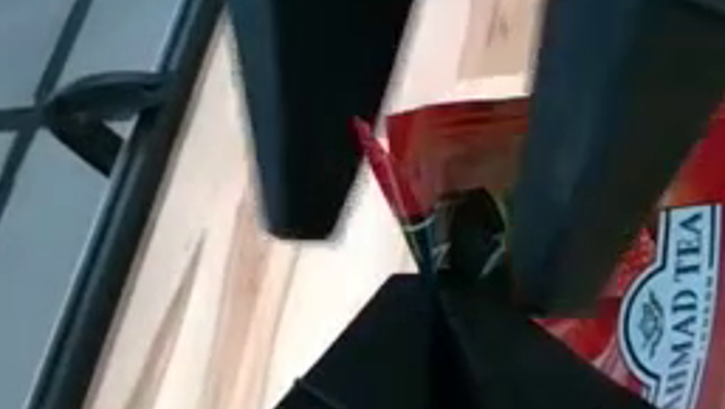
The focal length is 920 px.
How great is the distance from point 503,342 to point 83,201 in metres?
2.018

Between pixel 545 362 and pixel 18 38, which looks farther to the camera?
pixel 18 38

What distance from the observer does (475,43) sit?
483 mm

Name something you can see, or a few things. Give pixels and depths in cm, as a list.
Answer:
- red-orange tea sachet (658, 291): 13.0 cm

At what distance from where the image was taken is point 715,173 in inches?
5.06

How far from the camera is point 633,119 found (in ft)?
0.297

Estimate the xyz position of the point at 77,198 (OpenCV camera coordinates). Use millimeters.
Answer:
(-633, -14, 2021)

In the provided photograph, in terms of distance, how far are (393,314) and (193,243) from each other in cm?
43.2

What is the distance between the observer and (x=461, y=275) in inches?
4.14

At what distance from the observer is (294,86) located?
12.2 centimetres

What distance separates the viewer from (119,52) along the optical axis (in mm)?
2252

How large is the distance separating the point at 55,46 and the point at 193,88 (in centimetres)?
199.0

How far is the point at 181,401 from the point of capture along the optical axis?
0.462 m

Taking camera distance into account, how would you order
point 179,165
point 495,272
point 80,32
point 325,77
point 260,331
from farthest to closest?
1. point 80,32
2. point 179,165
3. point 260,331
4. point 325,77
5. point 495,272

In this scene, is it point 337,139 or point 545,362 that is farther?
point 337,139

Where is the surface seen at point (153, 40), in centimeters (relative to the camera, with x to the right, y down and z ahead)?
(-50.8, -39.9, 219.9)

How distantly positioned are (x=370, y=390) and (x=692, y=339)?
3.01 inches

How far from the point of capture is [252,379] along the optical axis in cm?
44.8
